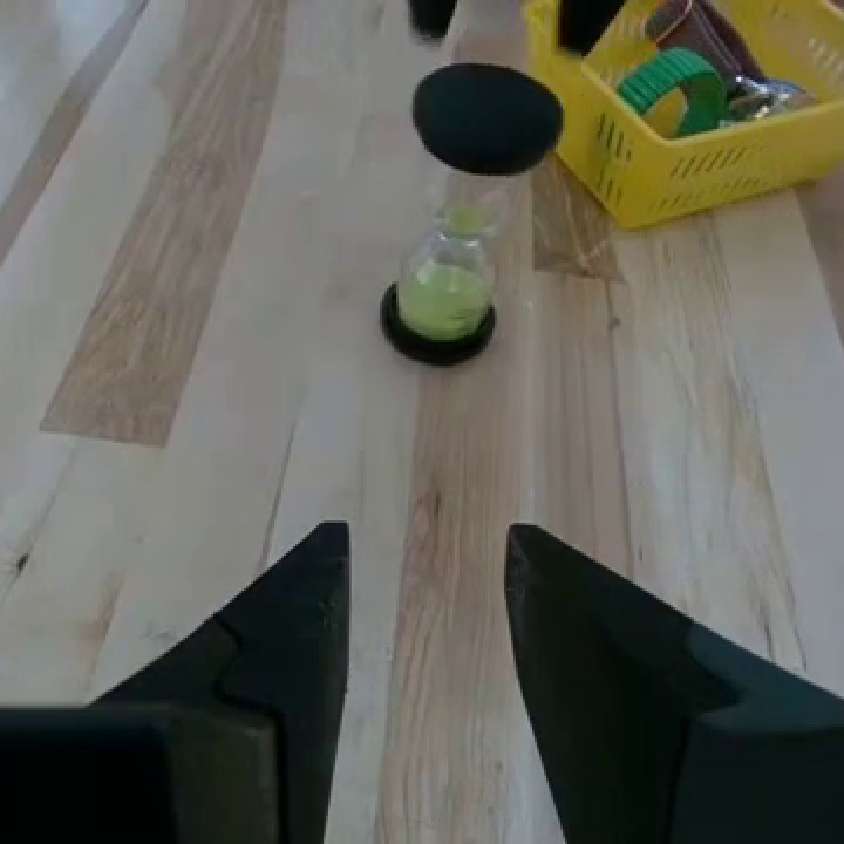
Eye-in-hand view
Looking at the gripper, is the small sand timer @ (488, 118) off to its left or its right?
Right.
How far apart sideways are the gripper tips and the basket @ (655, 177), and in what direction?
Right by 11.2 centimeters.
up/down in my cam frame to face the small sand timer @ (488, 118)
Up.
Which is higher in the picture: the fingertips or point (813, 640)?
The fingertips.
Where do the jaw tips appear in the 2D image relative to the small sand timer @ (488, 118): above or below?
Below.
